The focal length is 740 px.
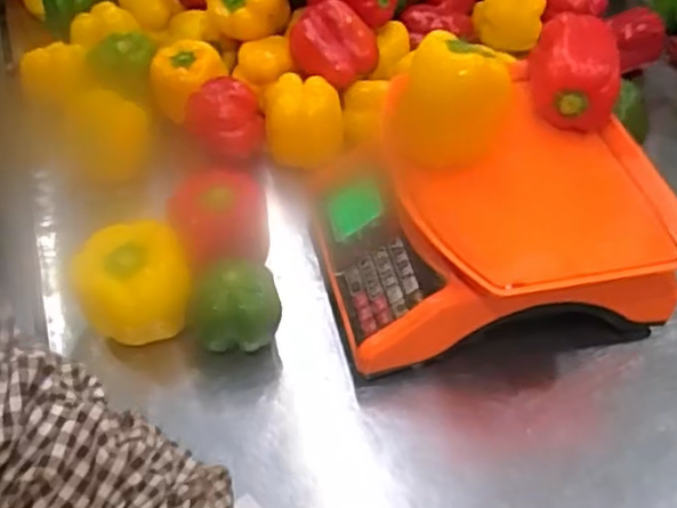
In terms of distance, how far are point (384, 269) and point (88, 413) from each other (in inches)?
14.69

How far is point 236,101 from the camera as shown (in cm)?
83.3

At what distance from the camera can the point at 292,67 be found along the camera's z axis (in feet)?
2.880

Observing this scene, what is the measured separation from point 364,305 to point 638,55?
559mm

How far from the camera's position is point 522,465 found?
58.9 cm

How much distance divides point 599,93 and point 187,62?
17.63 inches

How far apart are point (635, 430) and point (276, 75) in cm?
54.6

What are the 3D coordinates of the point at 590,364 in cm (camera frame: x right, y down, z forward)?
(23.0, 10.3, 66.8)

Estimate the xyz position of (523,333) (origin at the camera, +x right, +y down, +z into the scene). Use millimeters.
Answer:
(174, 78, 695)

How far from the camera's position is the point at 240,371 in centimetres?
65.2

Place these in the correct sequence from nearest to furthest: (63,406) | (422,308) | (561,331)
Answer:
(63,406) → (422,308) → (561,331)

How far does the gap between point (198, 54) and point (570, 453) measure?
0.589 metres

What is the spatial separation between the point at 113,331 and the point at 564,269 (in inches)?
15.00

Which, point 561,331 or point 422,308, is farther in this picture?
point 561,331

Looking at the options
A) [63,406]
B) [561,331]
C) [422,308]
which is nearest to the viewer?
[63,406]

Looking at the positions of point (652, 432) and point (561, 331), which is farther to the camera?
point (561, 331)

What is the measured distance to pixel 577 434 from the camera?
610mm

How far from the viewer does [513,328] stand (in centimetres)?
69.9

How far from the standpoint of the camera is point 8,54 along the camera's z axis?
1.101 meters

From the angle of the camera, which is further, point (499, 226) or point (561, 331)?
point (561, 331)

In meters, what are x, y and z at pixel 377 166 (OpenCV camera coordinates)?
(0.036, -0.077, 0.704)

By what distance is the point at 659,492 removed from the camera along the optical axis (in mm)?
570

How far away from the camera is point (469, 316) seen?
1.991ft
